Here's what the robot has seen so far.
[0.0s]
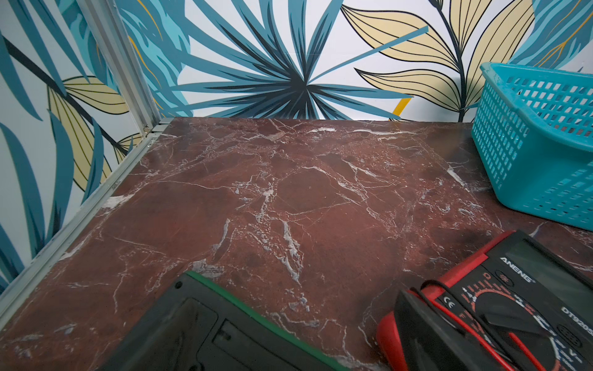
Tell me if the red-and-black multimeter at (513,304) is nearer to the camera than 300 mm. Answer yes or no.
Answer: yes
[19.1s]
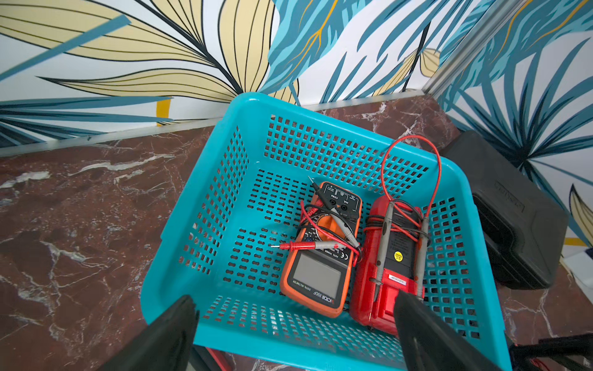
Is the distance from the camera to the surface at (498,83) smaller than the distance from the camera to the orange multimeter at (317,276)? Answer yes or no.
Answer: no
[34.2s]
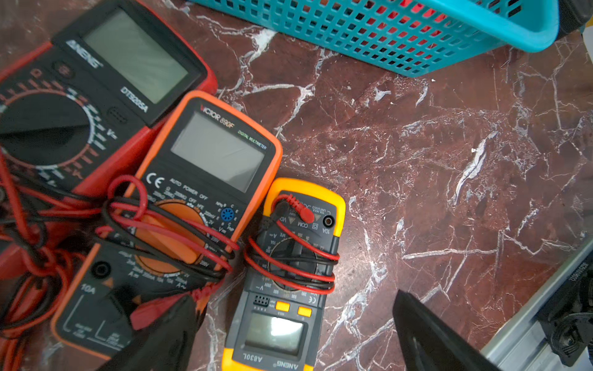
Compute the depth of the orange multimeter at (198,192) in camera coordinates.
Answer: The depth of the orange multimeter at (198,192) is 141 mm.
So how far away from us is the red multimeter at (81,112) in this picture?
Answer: The estimated depth of the red multimeter at (81,112) from the camera is 136 mm.
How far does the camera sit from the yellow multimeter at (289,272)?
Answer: From the look of it, the yellow multimeter at (289,272) is 150 mm from the camera.
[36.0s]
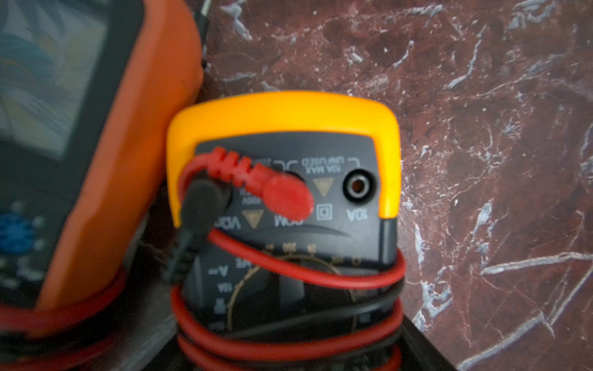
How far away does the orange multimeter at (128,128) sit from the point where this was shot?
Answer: The camera sees the orange multimeter at (128,128) at a depth of 52 mm.
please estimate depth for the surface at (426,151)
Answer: From the look of it, the surface at (426,151) is 111 mm from the camera.
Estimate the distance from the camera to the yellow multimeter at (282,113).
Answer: The camera is separated from the yellow multimeter at (282,113) by 58 mm.
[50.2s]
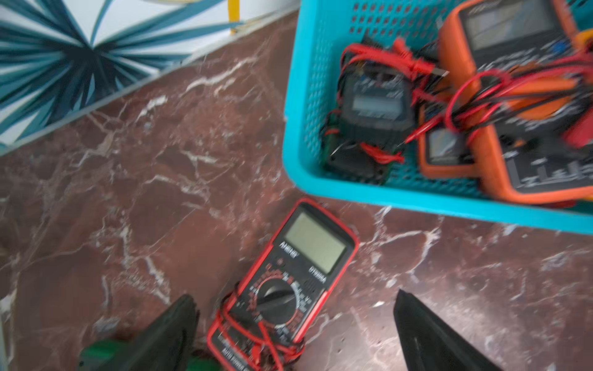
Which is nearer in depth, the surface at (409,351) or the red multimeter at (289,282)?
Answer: Between the surface at (409,351) and the red multimeter at (289,282), the one that comes first in depth is the surface at (409,351).
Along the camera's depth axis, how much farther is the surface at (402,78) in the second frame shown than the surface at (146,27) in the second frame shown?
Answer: With the surface at (146,27) in the second frame shown set to zero depth, the surface at (402,78) in the second frame shown sits at 283 mm.
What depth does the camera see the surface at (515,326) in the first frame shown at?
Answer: From where the picture was taken, the surface at (515,326) in the first frame shown is about 140 mm away.
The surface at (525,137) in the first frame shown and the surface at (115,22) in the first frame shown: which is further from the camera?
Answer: Depth comparison of the surface at (525,137) in the first frame shown and the surface at (115,22) in the first frame shown: the farther is the surface at (115,22) in the first frame shown.
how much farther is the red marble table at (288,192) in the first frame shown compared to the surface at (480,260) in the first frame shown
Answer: The distance from the camera to the red marble table at (288,192) in the first frame shown minus the distance to the surface at (480,260) in the first frame shown comes out to 95 mm.
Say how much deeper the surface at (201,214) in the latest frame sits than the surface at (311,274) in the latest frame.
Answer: From the camera, the surface at (201,214) in the latest frame is more distant than the surface at (311,274) in the latest frame by 57 mm.
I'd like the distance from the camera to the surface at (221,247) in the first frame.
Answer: Along the camera's viewing axis, the surface at (221,247) in the first frame is 212 mm out.
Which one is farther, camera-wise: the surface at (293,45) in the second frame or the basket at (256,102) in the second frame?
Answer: Looking at the surface at (293,45) in the second frame and the basket at (256,102) in the second frame, the one further back is the surface at (293,45) in the second frame.
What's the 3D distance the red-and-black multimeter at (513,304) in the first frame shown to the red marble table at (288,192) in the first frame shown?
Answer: distance from the red-and-black multimeter at (513,304) in the first frame shown to the red marble table at (288,192) in the first frame shown is roughly 218 mm
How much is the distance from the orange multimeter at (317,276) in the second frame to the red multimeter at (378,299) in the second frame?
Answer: As the crow flies, the orange multimeter at (317,276) in the second frame to the red multimeter at (378,299) in the second frame is 79 mm.
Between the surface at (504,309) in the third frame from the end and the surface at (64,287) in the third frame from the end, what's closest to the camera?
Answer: Of the surface at (504,309) in the third frame from the end and the surface at (64,287) in the third frame from the end, the camera is closer to the surface at (64,287) in the third frame from the end.
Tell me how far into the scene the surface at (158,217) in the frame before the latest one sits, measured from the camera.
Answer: The distance from the camera to the surface at (158,217) in the frame before the latest one is 91 mm.
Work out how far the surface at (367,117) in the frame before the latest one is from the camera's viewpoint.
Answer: Measured from the camera, the surface at (367,117) in the frame before the latest one is 59 mm away.
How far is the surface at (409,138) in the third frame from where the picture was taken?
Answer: The surface at (409,138) in the third frame appears at a camera distance of 248 mm.
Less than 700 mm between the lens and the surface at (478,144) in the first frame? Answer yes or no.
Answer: yes
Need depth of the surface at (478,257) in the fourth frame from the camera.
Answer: The camera sees the surface at (478,257) in the fourth frame at a depth of 123 mm.
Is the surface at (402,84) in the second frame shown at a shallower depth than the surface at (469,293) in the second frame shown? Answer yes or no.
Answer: no
